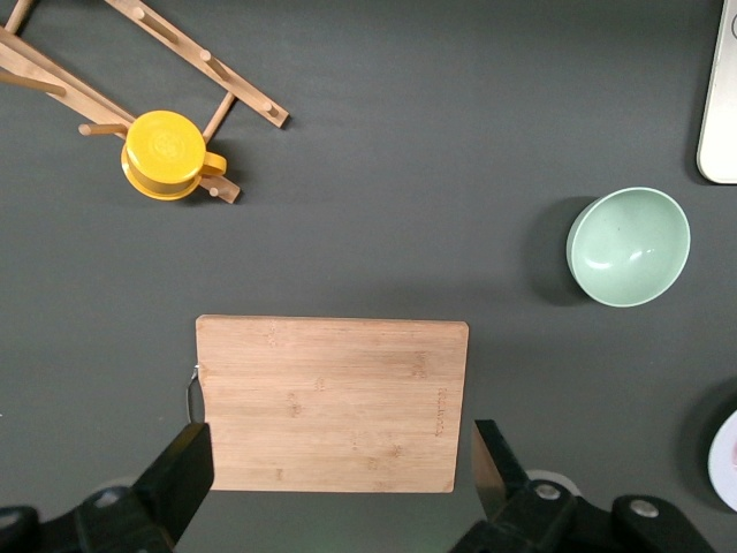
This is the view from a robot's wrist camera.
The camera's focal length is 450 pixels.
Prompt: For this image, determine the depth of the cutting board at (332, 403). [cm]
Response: 56.7 cm

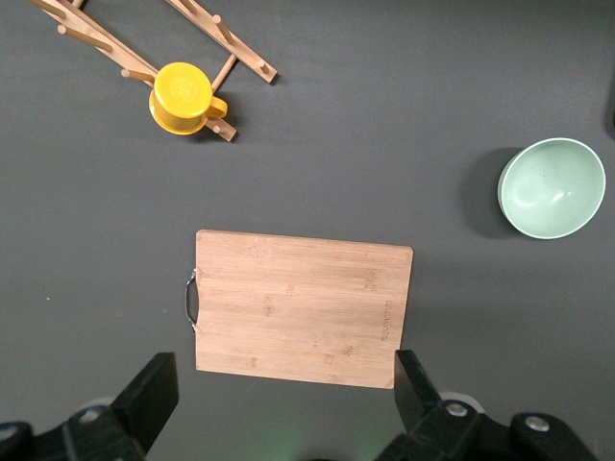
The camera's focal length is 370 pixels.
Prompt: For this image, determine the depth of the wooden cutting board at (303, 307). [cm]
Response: 58.9 cm

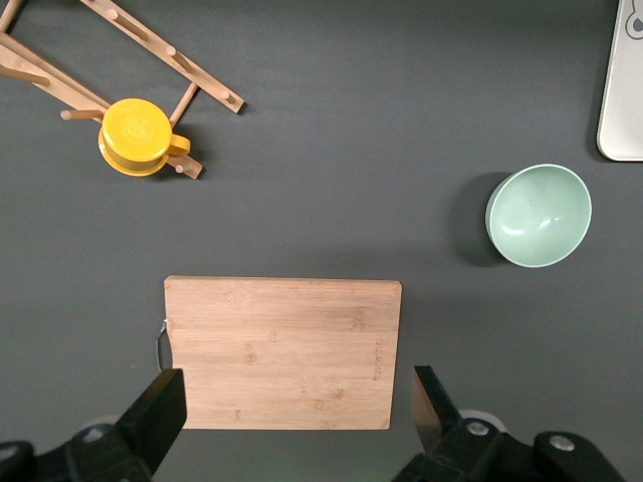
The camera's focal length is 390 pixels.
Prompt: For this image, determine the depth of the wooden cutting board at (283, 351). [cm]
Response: 56.8 cm

